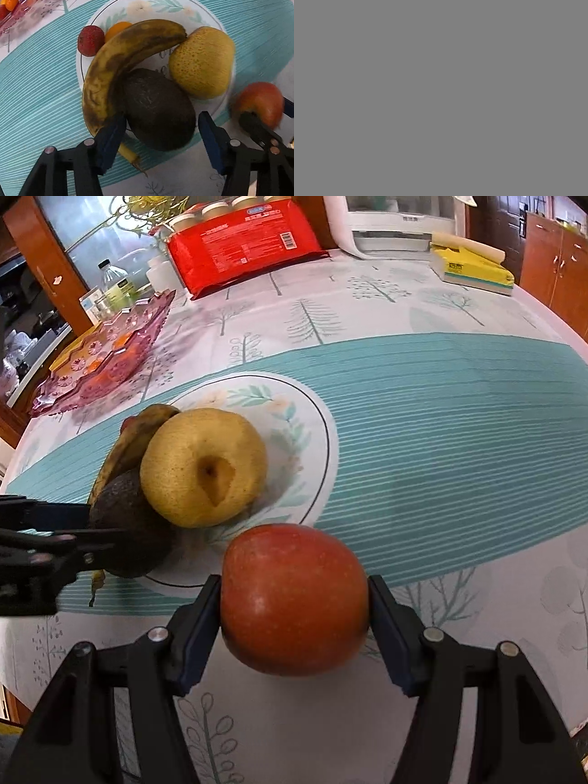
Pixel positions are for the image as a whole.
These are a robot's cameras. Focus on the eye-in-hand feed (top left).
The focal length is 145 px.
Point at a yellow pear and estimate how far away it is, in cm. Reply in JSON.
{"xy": [202, 62], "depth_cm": 10.5}
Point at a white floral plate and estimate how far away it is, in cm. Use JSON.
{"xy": [161, 0], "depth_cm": 18.4}
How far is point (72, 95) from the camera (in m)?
0.143
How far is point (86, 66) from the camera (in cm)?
15.1
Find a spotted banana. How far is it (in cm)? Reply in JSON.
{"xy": [124, 59], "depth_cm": 11.7}
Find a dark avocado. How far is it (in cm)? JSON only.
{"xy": [157, 109], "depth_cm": 10.6}
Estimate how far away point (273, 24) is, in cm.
22.1
